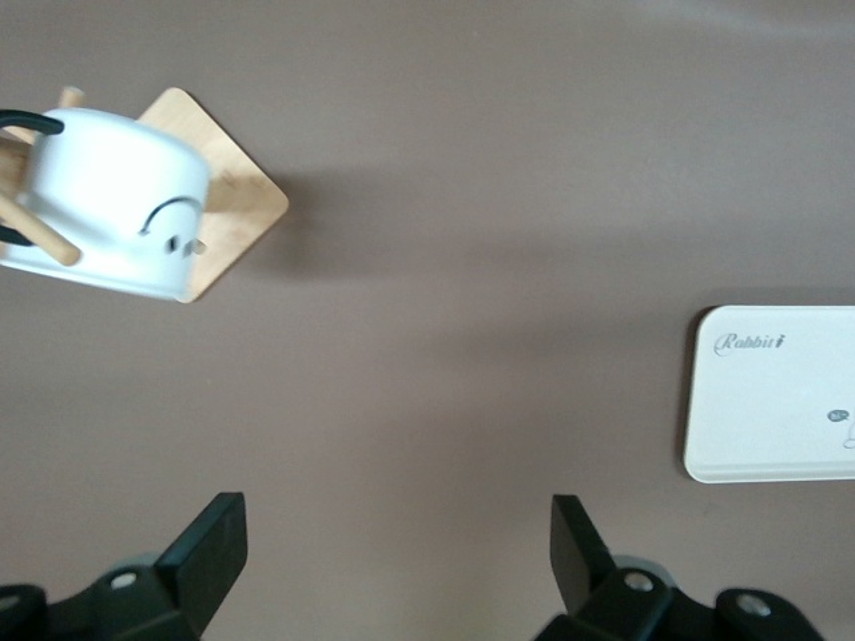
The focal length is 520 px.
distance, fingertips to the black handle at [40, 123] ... 27.1 centimeters
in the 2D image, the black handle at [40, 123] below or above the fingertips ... above
